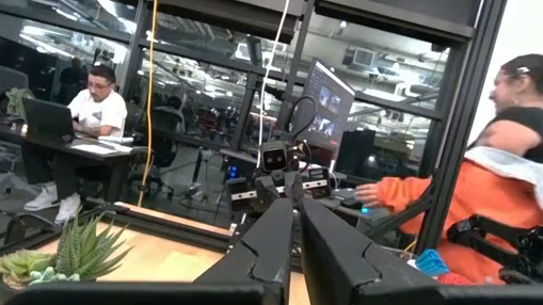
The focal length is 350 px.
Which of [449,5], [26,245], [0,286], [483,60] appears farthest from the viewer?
[449,5]

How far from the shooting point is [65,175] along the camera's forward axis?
2.518m

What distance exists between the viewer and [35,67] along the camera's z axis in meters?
3.492

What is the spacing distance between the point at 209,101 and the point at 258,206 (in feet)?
10.347

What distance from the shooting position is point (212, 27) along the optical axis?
3586mm

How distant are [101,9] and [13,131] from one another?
2.075m

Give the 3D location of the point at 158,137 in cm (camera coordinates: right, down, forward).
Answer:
(-119.4, -16.3, 361.5)

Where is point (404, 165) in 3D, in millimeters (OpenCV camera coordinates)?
(1390, 139, 3626)

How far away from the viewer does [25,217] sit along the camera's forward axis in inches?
23.84

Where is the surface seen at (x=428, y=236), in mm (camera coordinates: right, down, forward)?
(343, 183, 757)

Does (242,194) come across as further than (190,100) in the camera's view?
No

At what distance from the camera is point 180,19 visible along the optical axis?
357.0cm

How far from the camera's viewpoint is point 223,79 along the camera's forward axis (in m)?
3.634

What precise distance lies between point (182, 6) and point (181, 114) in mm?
1060

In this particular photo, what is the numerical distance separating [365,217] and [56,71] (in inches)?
140.16

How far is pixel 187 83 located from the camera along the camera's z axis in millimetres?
3621

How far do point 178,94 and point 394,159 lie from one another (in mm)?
2359

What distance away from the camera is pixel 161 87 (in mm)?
3607

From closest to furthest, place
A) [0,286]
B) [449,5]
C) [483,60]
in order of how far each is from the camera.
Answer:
[0,286], [483,60], [449,5]

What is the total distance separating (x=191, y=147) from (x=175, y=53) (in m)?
0.993

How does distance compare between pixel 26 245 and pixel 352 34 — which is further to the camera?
pixel 352 34

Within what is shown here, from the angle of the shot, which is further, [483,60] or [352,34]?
[352,34]

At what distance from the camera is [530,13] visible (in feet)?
9.307
